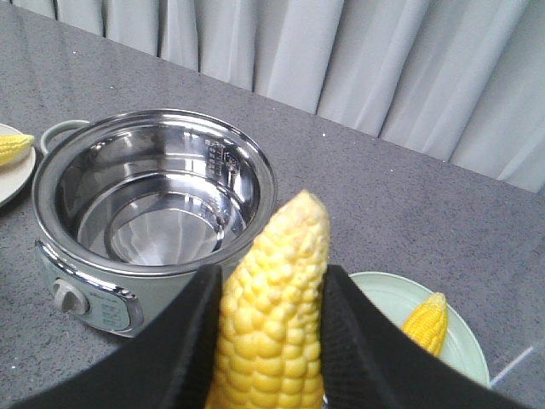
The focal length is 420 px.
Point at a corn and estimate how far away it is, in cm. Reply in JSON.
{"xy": [267, 349], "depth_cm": 8.9}
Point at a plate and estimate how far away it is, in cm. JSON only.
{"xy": [396, 294], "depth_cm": 51.9}
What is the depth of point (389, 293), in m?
0.519
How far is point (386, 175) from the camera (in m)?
0.704
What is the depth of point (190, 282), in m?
0.106
